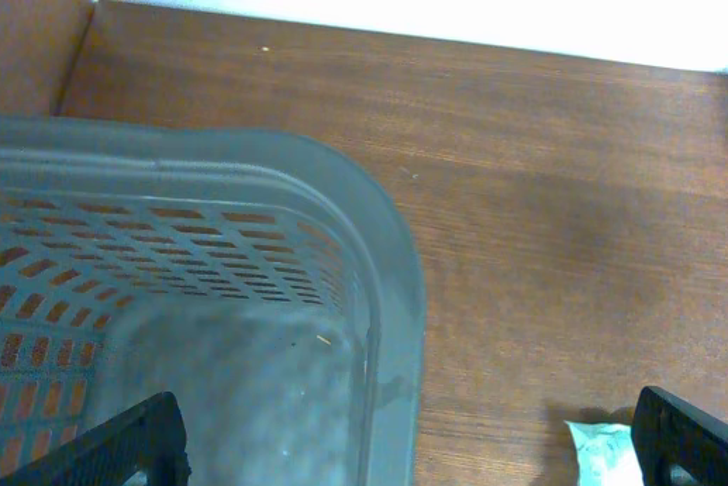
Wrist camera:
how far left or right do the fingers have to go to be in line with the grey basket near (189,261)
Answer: 14.9 centimeters to the left.
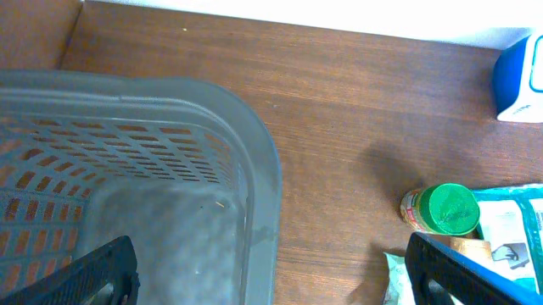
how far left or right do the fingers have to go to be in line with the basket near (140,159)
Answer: 14.7 centimeters to the left.
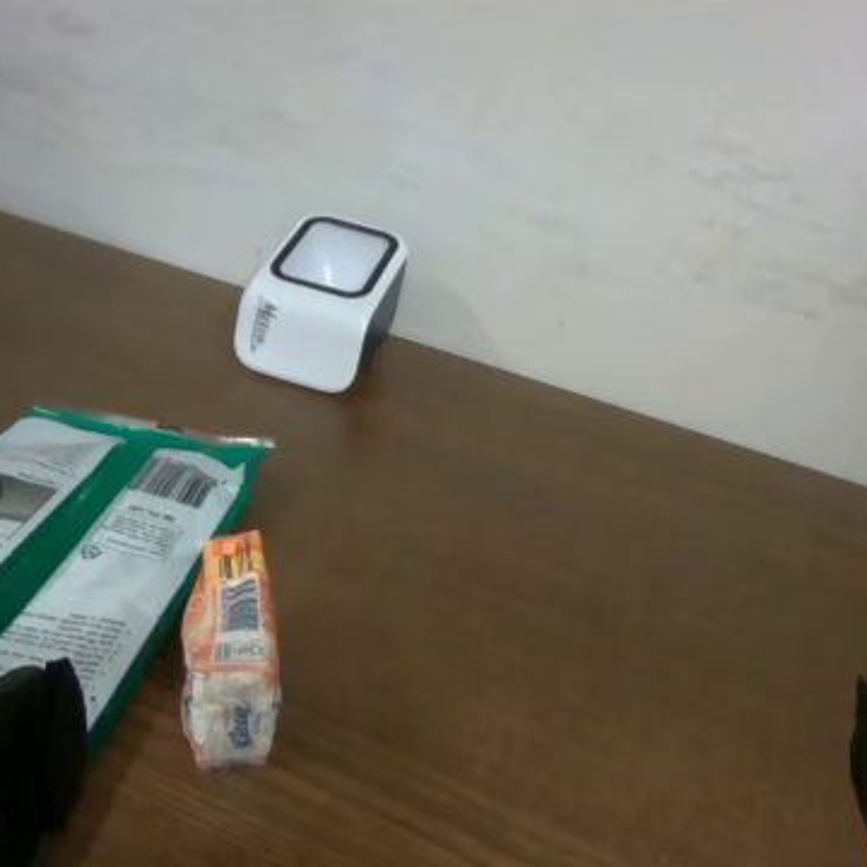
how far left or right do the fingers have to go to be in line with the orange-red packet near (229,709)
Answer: 7.5 centimeters to the left.
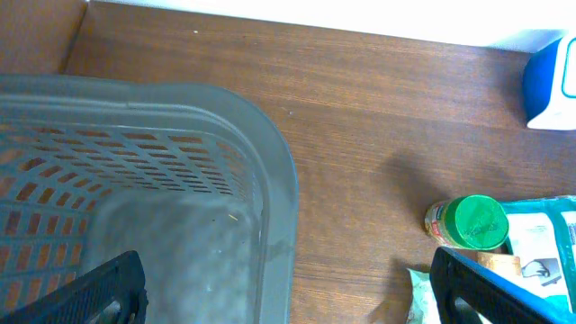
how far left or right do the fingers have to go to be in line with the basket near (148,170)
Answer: 14.9 centimeters to the left.
